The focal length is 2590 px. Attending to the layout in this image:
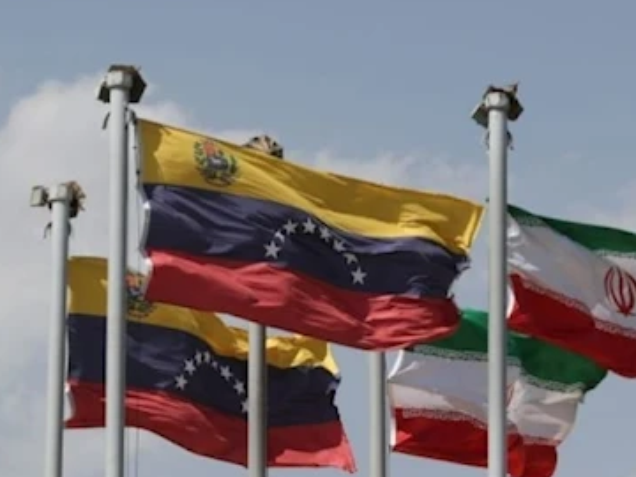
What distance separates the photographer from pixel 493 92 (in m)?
29.0

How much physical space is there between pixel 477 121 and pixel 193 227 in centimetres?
364

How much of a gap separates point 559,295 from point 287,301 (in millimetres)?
3399

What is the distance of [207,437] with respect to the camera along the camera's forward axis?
105ft

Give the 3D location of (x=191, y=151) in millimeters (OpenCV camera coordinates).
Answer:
(-1372, -950, 28233)

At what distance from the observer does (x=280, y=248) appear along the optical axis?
93.7ft

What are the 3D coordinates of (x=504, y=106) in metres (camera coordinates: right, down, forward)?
(2.08, -1.47, 28.96)

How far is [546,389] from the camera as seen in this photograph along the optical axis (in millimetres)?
32840

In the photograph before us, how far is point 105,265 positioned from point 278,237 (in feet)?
13.6

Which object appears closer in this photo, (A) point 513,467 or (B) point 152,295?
(B) point 152,295

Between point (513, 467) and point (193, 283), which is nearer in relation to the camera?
point (193, 283)

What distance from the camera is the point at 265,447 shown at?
29.8 metres

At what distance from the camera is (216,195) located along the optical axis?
28.3 m

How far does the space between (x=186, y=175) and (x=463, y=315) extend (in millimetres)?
7706

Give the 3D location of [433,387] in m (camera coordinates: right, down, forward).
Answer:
(1.52, 1.97, 34.16)

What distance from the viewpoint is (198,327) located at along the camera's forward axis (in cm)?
3239

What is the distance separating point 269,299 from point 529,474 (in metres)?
6.20

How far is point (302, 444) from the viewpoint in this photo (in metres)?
32.8

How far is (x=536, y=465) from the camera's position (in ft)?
108

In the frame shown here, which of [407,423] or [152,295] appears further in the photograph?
[407,423]

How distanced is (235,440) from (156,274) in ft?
16.9
